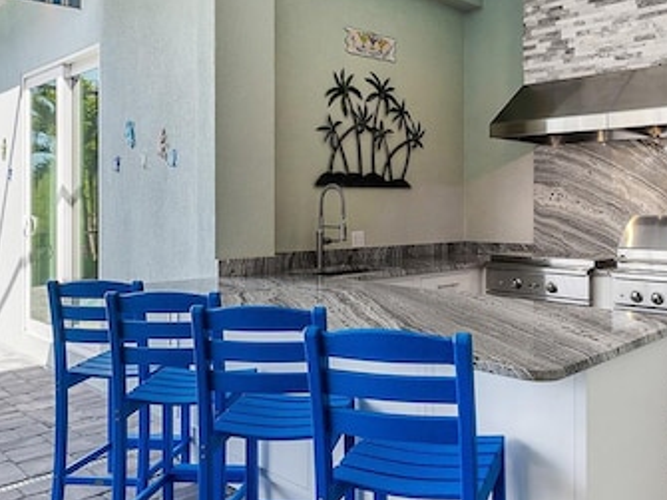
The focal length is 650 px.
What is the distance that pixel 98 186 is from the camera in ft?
16.2

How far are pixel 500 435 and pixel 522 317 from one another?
441mm

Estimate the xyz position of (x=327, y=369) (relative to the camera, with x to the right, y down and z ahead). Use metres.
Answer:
(-0.01, 0.28, 1.59)

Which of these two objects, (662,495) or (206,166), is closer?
(662,495)

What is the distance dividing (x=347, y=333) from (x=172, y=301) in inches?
39.7

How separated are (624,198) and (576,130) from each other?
67 centimetres

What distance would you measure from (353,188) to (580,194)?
5.27 feet

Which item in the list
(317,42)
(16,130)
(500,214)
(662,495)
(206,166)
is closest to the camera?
(662,495)

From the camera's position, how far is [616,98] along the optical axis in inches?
147

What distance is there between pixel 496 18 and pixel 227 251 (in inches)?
115

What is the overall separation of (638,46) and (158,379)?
3335mm

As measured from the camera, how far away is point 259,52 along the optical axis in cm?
366

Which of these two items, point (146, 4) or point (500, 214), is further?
point (500, 214)

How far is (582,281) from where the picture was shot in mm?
3876

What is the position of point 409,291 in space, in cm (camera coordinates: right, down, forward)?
(34, 18, 284)

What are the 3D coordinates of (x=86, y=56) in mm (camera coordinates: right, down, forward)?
(-1887, -1509, 5225)

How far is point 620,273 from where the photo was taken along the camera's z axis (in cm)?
369

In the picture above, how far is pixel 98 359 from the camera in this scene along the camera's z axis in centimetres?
294

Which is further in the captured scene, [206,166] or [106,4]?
[106,4]

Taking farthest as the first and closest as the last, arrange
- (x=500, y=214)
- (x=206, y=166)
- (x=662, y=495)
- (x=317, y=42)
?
(x=500, y=214), (x=317, y=42), (x=206, y=166), (x=662, y=495)

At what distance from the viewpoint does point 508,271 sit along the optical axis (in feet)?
14.0

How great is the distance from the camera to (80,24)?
5.16m

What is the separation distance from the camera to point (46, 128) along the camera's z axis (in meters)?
5.90
